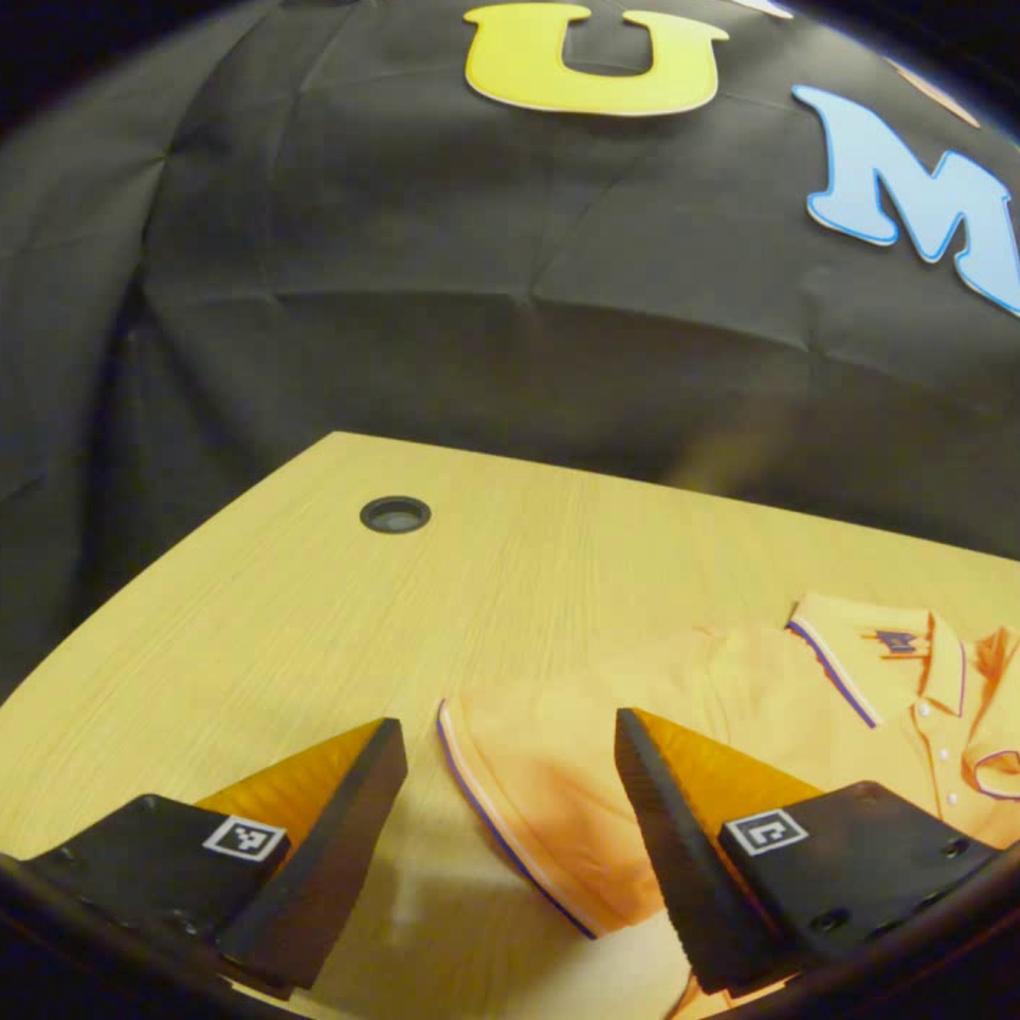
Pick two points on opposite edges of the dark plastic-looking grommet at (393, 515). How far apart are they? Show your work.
Actual size ≈ 6.1 cm
Edges: (360, 515), (430, 515)
Size in the image = 430 − 360 = 70 px
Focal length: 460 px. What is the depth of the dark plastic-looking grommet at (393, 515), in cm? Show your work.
Depth = focal length × actual size ÷ size in the image = 460 × 6.1 ÷ 70 = 40.1 cm
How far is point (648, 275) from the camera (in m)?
0.40
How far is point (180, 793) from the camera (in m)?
0.13
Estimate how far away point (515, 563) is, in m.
0.34
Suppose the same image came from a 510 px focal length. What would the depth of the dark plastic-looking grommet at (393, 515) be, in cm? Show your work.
Depth = focal length × actual size ÷ size in the image = 510 × 6.1 ÷ 70 = 44.4 cm
